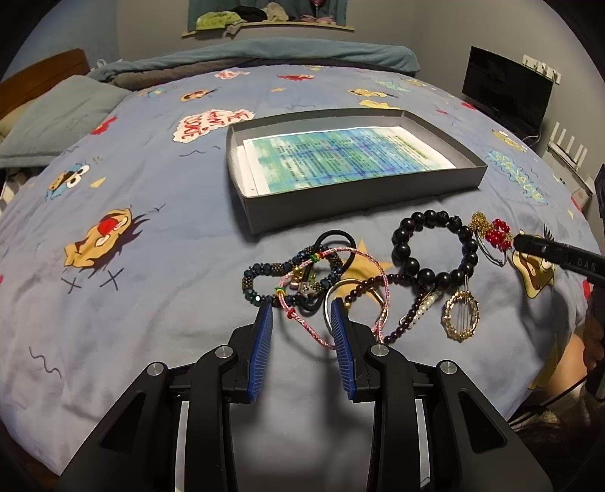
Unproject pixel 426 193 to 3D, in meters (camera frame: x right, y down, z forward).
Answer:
(0.128, -0.058, 0.211)

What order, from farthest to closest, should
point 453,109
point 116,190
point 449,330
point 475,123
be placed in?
point 453,109, point 475,123, point 116,190, point 449,330

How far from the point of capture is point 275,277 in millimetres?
162

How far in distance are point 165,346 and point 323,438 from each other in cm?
11.3

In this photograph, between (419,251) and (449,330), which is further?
(419,251)

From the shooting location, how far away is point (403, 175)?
181 millimetres

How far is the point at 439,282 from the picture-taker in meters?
0.153

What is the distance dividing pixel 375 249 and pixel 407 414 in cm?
14.3

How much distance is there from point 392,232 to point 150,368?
0.628 feet

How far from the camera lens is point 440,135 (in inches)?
10.89

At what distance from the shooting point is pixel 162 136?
327mm

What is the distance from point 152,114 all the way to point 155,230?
1.611 feet

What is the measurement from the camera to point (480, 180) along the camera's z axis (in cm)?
22.5

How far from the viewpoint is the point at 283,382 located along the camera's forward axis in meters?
0.123

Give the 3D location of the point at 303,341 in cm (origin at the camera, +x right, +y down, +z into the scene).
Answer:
(0.1, 5.7, 13.9)

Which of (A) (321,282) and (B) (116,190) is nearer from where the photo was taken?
(A) (321,282)

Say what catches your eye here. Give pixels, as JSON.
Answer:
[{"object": "pink cord bracelet", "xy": [332, 294]}]

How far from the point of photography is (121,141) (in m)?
0.329
